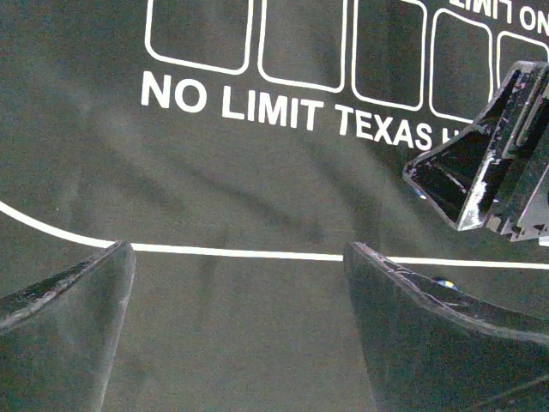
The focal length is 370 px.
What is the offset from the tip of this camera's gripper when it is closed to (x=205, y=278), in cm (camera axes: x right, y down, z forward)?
(-3.0, 3.0, 9.5)

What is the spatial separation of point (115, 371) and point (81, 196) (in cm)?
10.9

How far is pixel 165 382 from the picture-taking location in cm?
23.1

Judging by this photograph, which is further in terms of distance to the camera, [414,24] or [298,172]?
[414,24]

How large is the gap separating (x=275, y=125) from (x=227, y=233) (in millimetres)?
85

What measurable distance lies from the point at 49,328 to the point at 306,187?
0.213 meters

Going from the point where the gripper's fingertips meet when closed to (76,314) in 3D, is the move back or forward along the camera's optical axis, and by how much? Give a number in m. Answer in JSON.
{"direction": "back", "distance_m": 0.054}

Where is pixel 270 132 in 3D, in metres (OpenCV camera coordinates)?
(-0.003, -0.053, 0.266)

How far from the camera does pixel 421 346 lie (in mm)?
88

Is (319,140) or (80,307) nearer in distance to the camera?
(80,307)

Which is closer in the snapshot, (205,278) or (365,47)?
(205,278)

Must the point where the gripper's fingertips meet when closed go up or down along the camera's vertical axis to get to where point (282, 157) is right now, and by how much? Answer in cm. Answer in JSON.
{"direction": "up", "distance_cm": 5.3}

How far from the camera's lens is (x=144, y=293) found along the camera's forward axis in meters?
0.227

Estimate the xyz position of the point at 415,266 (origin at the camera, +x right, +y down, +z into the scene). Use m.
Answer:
(0.115, 0.050, 0.315)

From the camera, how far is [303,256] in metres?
0.273

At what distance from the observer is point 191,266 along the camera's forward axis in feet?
0.786

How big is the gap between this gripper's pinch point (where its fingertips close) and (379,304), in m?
0.060

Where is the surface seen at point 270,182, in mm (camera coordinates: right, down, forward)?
(-3, -17, 264)

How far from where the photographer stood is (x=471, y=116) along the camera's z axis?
345 millimetres

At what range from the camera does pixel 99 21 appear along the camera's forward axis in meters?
0.221

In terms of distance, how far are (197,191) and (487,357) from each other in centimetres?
20.1

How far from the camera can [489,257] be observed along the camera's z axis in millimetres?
348

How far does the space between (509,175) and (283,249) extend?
146 mm

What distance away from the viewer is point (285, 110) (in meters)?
0.271

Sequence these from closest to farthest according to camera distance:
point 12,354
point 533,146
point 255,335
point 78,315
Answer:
point 12,354
point 78,315
point 533,146
point 255,335

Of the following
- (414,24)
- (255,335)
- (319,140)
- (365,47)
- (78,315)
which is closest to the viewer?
(78,315)

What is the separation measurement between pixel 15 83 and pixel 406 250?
0.984 ft
